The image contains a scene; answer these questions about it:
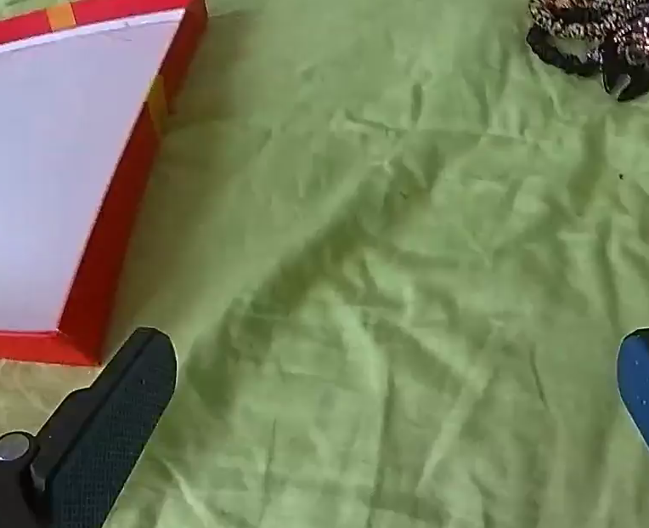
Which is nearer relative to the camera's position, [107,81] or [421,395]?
[421,395]

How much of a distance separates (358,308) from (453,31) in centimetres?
18.1

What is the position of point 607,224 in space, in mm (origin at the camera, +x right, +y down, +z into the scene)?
(114, -13, 189)

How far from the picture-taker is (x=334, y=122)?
250 millimetres

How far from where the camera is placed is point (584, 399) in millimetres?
154

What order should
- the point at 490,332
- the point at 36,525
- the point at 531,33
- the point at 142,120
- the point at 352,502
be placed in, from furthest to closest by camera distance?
the point at 531,33 → the point at 142,120 → the point at 490,332 → the point at 352,502 → the point at 36,525

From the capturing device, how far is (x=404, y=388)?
6.67 inches

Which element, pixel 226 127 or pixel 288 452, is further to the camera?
pixel 226 127

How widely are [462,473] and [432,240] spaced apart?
0.301ft

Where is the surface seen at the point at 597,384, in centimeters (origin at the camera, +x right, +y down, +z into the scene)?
(8.9, 4.4, 15.5)

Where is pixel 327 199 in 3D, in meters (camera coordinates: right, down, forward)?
(0.001, -0.028, 0.223)

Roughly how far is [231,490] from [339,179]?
13.7cm

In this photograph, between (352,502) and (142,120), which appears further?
(142,120)

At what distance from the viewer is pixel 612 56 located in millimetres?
231

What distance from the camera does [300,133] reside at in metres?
0.250

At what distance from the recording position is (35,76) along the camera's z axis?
12.54 inches

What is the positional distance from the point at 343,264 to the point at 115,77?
0.671 feet

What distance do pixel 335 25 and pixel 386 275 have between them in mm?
180

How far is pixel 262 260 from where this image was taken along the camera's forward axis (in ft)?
0.677

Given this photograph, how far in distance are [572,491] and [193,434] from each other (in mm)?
126

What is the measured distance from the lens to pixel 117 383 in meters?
0.089

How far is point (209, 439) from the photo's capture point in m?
0.172

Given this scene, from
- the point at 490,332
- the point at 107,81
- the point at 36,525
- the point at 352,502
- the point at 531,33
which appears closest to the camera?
the point at 36,525
